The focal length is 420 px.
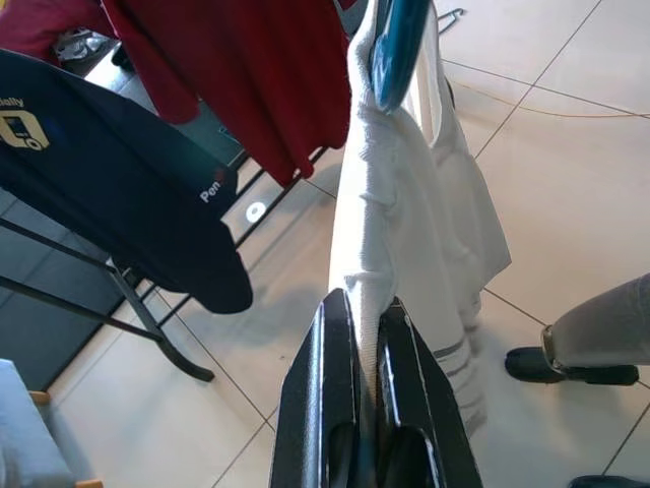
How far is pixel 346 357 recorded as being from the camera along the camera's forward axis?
0.071 metres

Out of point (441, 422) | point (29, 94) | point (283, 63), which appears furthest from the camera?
point (283, 63)

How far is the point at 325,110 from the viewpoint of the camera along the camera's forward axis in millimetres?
890

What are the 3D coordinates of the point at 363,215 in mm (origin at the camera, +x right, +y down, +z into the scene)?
(9, -7, 98)

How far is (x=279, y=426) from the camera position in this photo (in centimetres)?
6.7

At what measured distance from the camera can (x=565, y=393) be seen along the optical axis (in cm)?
78.9

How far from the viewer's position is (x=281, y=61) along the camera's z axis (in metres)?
0.800

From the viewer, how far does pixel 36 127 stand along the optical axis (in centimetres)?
55.2

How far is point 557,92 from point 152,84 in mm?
976

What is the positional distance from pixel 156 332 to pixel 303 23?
77.8 cm

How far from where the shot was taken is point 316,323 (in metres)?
0.081

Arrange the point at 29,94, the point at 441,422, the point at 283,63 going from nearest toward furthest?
1. the point at 441,422
2. the point at 29,94
3. the point at 283,63

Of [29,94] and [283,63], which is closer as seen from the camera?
[29,94]

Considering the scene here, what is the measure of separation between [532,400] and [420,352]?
0.876m

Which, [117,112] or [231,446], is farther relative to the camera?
[231,446]

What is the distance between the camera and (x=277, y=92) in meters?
0.834

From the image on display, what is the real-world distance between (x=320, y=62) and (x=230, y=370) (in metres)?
0.760

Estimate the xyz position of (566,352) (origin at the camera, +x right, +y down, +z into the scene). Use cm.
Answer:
(33.3, 14.9, 56.0)

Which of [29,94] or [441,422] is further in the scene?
[29,94]

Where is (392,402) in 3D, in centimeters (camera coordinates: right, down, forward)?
(1.1, 2.6, 6.6)

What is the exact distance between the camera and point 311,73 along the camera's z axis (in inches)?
32.57

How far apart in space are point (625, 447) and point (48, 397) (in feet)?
4.546

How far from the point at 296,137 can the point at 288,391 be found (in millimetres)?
901
